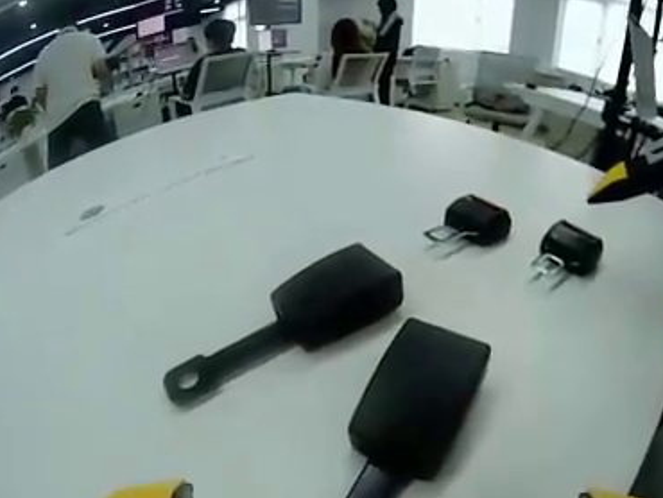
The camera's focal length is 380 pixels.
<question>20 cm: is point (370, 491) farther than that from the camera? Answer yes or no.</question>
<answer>No.</answer>
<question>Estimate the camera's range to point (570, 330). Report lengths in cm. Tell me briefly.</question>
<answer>Relative to the camera, point (570, 330) sits at a depth of 21.3 cm.</answer>
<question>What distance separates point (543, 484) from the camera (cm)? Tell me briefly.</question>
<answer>The camera sees point (543, 484) at a depth of 12.8 cm.</answer>
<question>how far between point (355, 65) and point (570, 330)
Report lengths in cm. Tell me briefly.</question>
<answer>The distance separating point (355, 65) and point (570, 330) is roughly 250.1 cm.</answer>
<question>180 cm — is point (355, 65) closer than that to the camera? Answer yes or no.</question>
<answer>No.</answer>
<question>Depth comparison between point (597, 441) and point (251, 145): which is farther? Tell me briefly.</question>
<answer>Given point (597, 441) and point (251, 145), the farther one from the lens is point (251, 145).</answer>
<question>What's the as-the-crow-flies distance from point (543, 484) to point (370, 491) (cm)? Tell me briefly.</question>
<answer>Between point (543, 484) and point (370, 491), the distance is 8.2 cm.</answer>
